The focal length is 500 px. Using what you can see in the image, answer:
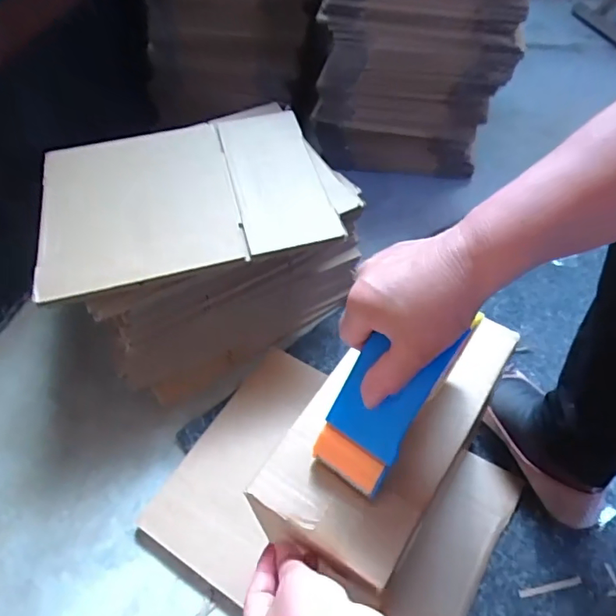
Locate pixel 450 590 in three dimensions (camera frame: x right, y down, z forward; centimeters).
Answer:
(15.7, 31.1, 55.6)

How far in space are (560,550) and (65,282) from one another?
2.139 ft

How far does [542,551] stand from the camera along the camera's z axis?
1.871 ft

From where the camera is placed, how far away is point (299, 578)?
0.363m

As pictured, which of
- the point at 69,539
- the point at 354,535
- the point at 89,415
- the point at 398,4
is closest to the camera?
the point at 354,535

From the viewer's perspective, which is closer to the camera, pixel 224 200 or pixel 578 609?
pixel 578 609

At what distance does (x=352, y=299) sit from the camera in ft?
1.143

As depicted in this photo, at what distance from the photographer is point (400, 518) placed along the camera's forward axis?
0.382m

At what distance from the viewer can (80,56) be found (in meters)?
0.916

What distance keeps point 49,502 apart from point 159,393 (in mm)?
193

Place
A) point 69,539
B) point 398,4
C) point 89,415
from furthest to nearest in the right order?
point 398,4 > point 89,415 > point 69,539

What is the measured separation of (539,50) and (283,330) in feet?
3.754

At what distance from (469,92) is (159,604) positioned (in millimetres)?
880

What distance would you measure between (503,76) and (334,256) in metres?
0.412

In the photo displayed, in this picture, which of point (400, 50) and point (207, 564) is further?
point (400, 50)

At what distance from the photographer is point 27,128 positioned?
747 mm

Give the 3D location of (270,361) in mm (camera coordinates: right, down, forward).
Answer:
(-54, 78, 735)

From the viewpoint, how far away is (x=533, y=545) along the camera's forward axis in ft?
1.884

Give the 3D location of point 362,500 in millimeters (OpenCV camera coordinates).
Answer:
(42, 148, 388)

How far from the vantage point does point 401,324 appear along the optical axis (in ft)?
1.069

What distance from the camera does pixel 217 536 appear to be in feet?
1.915

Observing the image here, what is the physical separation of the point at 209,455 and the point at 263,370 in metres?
0.139

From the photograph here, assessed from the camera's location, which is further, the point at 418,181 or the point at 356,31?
the point at 418,181
